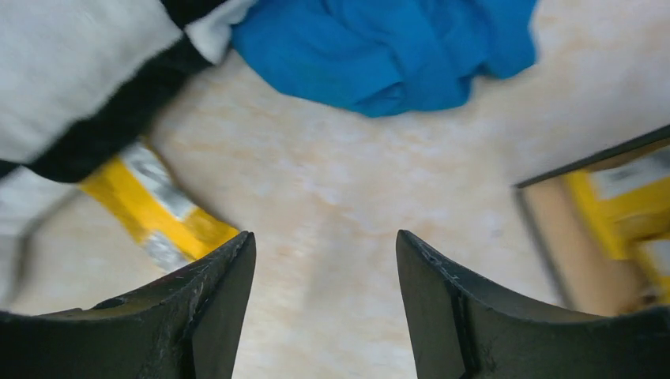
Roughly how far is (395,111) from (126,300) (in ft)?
0.732

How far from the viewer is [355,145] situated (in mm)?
285

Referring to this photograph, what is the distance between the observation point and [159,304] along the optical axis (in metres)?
0.072

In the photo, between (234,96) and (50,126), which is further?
(234,96)

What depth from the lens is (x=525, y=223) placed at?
0.268 m

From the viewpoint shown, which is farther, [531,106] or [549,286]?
[531,106]

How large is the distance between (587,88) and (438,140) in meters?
0.136

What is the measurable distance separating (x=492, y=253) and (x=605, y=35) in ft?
0.714

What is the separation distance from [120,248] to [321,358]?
7.26 inches

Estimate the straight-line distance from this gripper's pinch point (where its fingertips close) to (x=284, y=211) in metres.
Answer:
0.134

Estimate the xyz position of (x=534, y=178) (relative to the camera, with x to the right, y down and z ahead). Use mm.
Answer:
(160, -11, 272)

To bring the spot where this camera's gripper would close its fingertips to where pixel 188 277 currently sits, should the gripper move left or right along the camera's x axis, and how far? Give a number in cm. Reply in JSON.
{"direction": "left", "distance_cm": 3.6}

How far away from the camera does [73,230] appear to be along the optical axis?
0.281 metres

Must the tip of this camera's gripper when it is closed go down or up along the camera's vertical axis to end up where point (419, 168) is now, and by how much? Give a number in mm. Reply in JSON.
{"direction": "up", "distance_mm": 39}

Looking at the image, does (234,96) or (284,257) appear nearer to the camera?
(284,257)

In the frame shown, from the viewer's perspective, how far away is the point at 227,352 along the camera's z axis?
0.354 ft

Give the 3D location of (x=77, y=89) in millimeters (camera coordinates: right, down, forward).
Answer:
(-161, -64, 211)

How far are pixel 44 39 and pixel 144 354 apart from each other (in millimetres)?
209

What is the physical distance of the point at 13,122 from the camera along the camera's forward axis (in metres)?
0.202

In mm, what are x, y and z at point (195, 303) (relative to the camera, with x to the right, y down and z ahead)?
(-34, 27, 83)

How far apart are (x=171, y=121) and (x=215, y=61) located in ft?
0.230

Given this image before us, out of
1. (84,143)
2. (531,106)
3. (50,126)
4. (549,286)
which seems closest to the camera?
(50,126)

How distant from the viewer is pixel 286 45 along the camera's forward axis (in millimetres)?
263

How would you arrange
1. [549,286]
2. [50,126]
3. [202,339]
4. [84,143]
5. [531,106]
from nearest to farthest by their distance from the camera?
1. [202,339]
2. [50,126]
3. [84,143]
4. [549,286]
5. [531,106]

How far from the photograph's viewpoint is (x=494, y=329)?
2.44 inches

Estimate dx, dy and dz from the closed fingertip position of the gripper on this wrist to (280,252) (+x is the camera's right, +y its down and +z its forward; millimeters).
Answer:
(-40, 27, 122)

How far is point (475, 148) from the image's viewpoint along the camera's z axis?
28.1 centimetres
